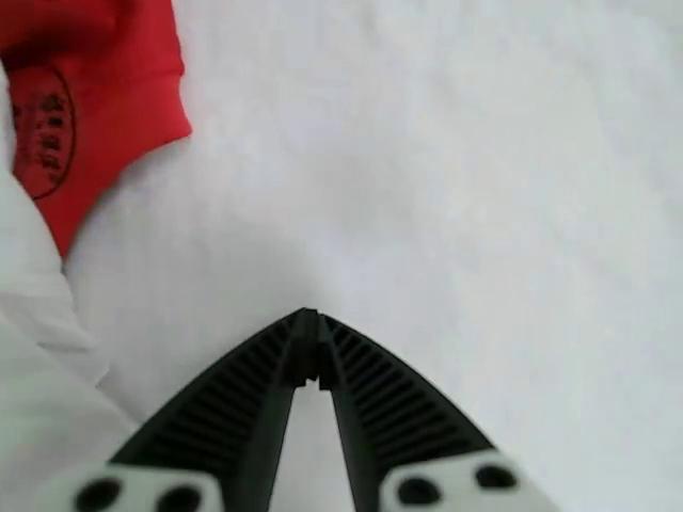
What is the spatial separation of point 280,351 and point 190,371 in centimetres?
3.8

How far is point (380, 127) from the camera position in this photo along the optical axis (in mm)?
120

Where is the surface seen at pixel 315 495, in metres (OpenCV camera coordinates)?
(-0.007, 0.068, 0.138)

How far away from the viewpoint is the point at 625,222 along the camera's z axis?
11.8cm

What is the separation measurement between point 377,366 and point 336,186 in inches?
1.83

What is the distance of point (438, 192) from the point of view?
0.398 feet

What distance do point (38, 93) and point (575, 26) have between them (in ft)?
0.408

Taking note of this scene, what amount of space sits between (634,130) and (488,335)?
60 millimetres

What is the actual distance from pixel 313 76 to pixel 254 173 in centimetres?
2.8

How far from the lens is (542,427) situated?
0.128m

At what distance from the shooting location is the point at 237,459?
8.1cm

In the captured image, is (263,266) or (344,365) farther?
(263,266)

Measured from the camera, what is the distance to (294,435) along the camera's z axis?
0.447ft

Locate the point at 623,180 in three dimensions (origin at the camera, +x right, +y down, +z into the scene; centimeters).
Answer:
(6.8, -1.8, 11.6)

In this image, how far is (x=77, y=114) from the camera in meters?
0.112

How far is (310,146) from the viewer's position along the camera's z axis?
12.2 centimetres

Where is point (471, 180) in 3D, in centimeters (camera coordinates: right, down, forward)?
(3.2, -1.9, 12.0)

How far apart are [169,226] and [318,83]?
0.054 m

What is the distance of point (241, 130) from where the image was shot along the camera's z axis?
4.84 inches

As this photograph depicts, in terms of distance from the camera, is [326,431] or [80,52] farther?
[326,431]
